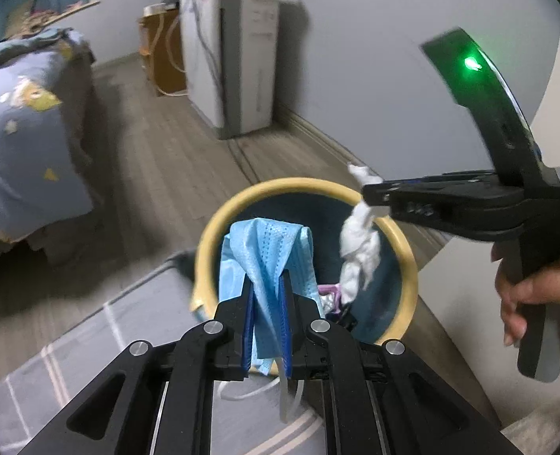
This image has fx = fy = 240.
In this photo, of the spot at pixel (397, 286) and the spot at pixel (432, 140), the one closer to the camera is the spot at pixel (397, 286).
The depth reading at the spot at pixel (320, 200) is 351 mm.
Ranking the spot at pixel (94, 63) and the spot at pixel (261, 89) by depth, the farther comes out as the spot at pixel (94, 63).
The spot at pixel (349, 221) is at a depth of 215 mm.
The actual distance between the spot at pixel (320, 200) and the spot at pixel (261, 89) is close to 637 mm.
